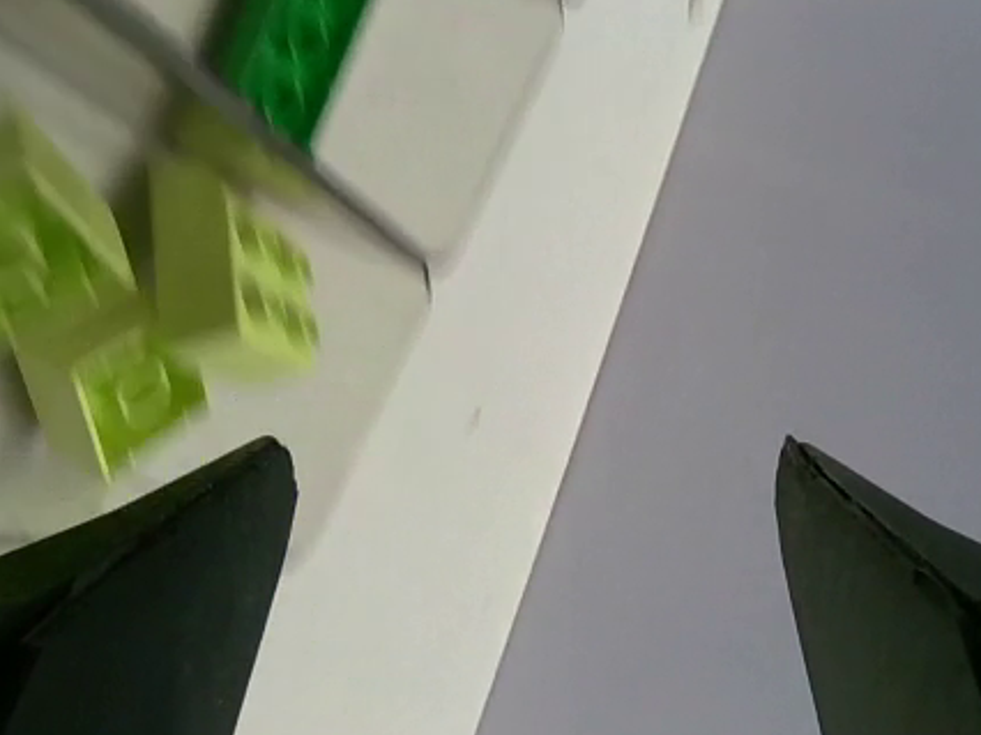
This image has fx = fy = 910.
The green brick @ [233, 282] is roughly 3.5 cm across.
